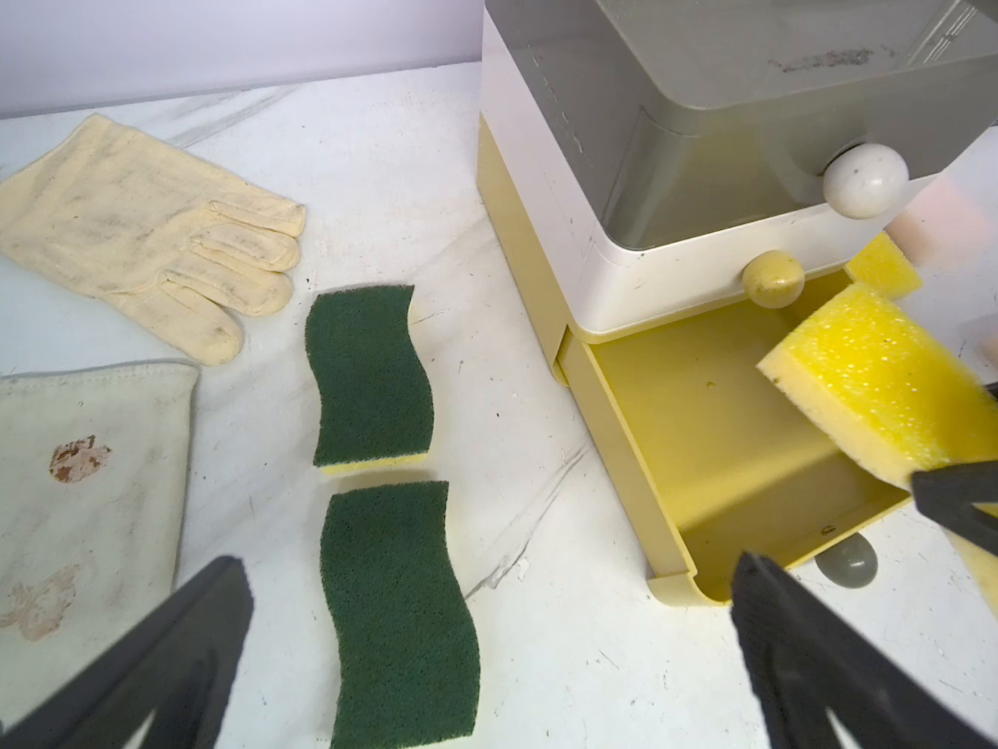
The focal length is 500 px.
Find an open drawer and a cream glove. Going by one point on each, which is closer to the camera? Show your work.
Open drawer: pixel (684, 418), depth ≈ 33.4 cm
Cream glove: pixel (129, 233), depth ≈ 37.6 cm
Compare the depths: 33.4 < 37.6
Closer to the camera: open drawer
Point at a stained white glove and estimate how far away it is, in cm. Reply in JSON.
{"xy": [29, 503], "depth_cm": 28.3}
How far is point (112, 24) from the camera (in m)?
0.433
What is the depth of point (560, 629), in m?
0.274
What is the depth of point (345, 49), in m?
0.502
